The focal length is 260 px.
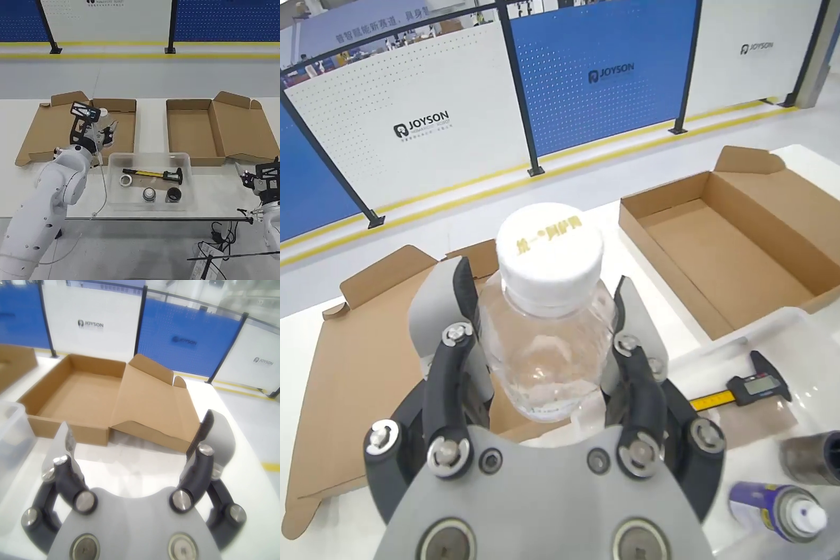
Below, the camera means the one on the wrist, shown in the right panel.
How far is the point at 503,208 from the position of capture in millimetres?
2044

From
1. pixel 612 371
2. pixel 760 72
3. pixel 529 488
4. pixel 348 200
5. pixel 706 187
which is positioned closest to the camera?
pixel 529 488

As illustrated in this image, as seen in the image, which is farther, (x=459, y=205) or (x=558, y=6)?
(x=459, y=205)

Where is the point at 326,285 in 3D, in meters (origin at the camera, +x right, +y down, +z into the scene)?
(-1.727, 0.040, 1.764)

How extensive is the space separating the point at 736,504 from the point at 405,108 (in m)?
2.38

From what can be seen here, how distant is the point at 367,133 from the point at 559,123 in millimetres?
1446

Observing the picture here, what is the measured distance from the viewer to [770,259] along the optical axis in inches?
17.84

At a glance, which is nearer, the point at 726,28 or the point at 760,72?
the point at 726,28

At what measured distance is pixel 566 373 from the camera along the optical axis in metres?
0.10

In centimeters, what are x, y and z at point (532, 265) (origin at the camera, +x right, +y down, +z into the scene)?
(-0.9, -0.5, 7.8)

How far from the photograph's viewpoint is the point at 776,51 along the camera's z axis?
228.1 cm

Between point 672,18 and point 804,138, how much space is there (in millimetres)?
1662

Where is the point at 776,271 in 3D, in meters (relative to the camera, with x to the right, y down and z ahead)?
(0.379, -0.016, 0.437)

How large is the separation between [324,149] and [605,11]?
2.22 m

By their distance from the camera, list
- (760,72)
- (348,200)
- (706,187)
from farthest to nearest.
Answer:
(760,72) → (348,200) → (706,187)

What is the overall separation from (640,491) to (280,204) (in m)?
2.94

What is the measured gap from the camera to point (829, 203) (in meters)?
0.52

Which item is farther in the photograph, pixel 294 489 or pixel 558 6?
pixel 558 6

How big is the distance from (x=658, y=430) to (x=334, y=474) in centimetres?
43.9

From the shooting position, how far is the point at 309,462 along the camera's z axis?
1.000ft

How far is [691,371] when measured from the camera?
35.3 cm

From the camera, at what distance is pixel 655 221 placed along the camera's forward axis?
54.5cm

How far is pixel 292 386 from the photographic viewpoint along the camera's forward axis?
1.310 feet
